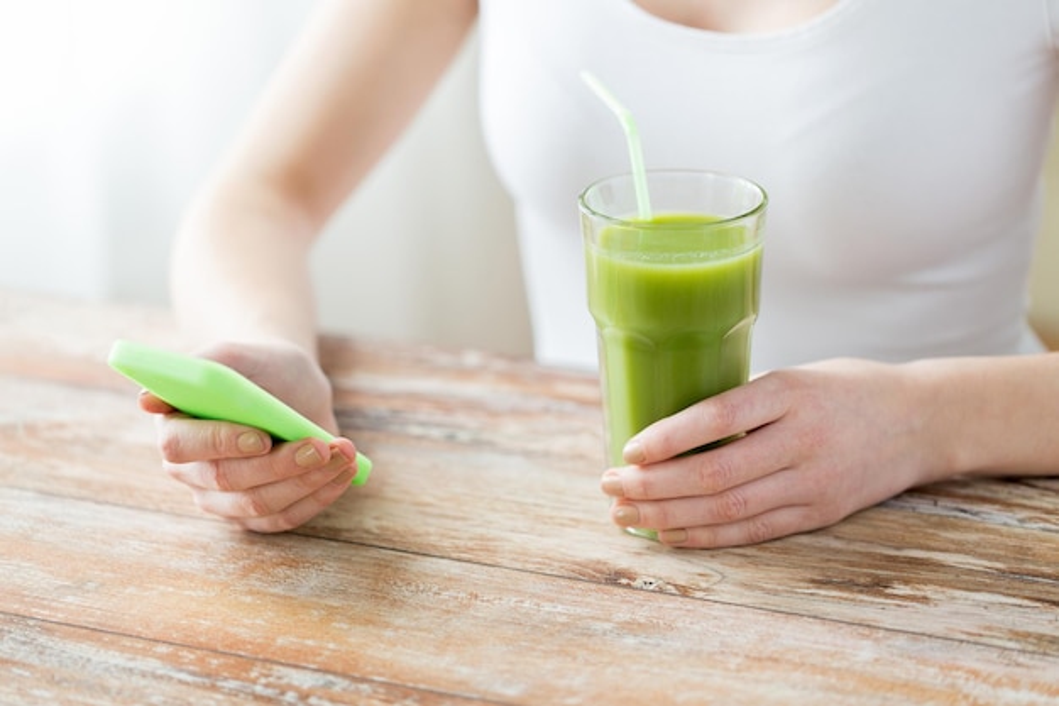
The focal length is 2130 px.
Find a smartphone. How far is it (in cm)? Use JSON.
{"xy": [215, 395], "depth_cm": 89.2}
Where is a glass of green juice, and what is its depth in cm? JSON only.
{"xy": [670, 292], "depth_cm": 89.6}
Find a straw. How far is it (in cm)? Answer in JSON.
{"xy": [630, 139], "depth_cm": 89.9}
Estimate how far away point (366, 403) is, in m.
1.077
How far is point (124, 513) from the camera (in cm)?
97.1
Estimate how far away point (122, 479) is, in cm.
100.4
